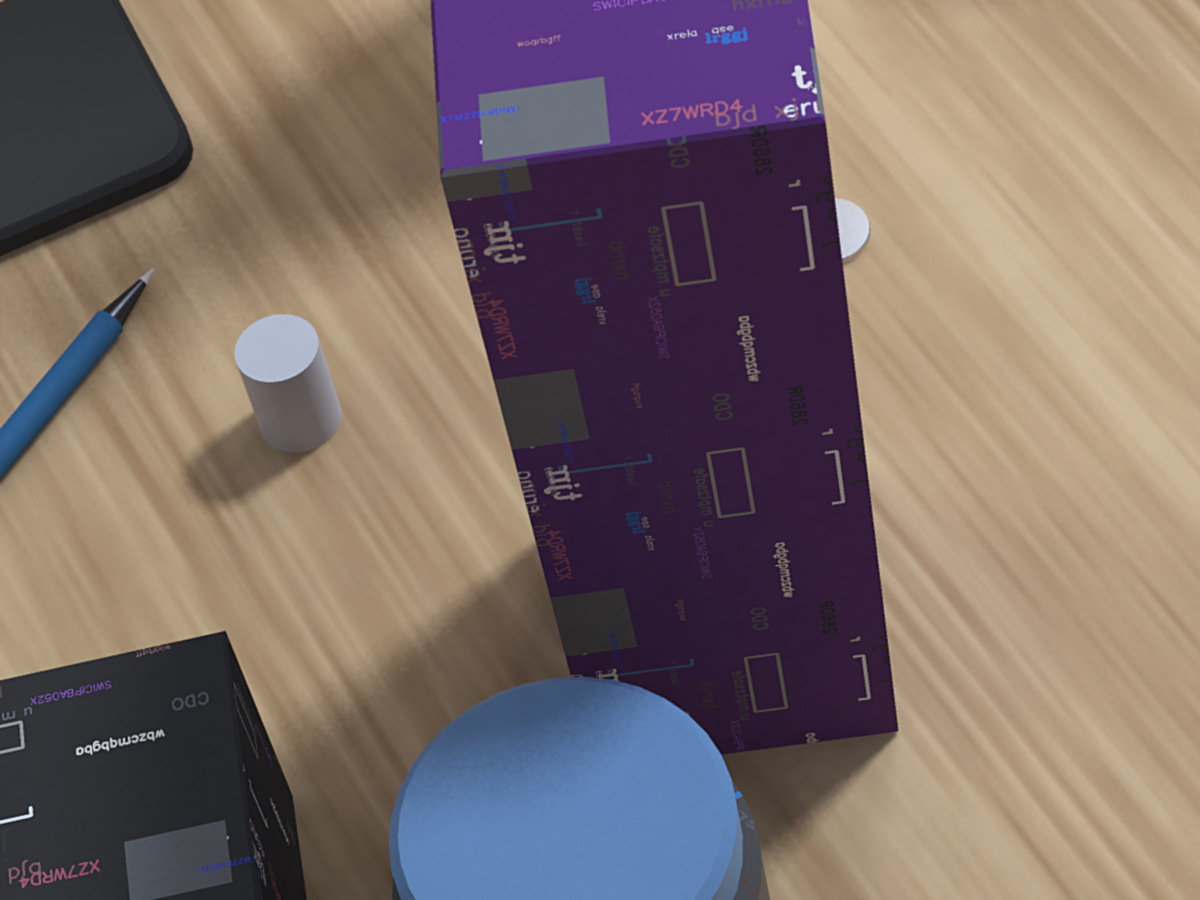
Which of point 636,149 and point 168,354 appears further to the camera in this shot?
point 168,354

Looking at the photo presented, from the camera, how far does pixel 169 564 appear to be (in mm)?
768

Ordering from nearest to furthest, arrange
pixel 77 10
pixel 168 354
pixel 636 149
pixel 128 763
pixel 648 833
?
1. pixel 636 149
2. pixel 648 833
3. pixel 128 763
4. pixel 168 354
5. pixel 77 10

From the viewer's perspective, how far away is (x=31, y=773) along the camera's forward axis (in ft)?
2.17

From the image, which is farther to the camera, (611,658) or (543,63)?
(611,658)

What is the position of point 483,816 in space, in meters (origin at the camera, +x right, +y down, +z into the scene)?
(-0.021, 0.065, 0.608)

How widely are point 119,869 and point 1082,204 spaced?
0.29 meters

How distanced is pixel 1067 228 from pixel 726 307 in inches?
8.35

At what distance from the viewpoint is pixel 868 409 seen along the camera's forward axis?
76.7 centimetres

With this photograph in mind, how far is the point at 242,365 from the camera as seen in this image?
764mm

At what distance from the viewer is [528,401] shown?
61.6 centimetres

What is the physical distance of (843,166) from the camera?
0.81 metres

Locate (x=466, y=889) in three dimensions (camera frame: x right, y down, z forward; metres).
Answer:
(-0.023, 0.077, 0.599)

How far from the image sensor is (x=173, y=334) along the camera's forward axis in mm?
807

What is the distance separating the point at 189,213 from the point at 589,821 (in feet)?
0.90

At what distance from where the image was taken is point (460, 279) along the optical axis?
2.643ft

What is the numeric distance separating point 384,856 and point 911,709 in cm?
11.5
